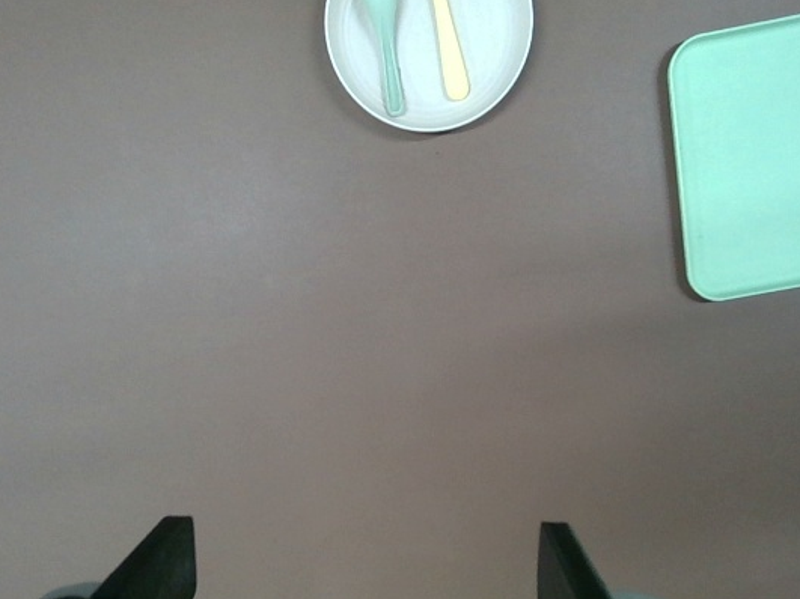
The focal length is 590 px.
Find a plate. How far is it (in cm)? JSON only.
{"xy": [776, 101], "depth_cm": 57.9}
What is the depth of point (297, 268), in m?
0.621
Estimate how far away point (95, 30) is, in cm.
58.1
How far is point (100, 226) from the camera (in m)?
0.616
